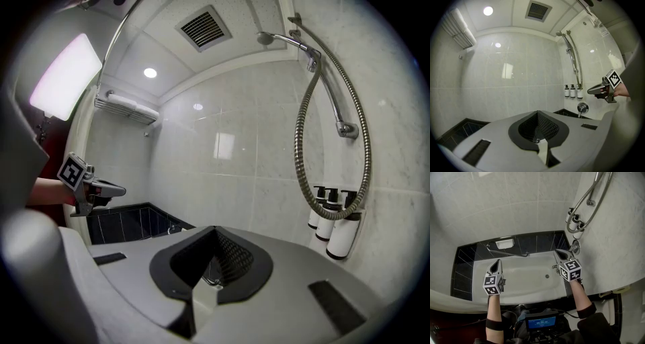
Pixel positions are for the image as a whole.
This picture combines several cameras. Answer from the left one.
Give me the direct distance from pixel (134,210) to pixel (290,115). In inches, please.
61.5
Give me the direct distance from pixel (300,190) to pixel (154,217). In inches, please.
51.4
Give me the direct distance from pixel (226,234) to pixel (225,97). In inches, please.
30.5
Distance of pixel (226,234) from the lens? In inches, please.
3.6
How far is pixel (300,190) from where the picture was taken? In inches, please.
15.3
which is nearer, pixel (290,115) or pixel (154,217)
pixel (290,115)
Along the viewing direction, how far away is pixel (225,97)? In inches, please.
23.4
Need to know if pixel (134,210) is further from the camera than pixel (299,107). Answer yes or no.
yes
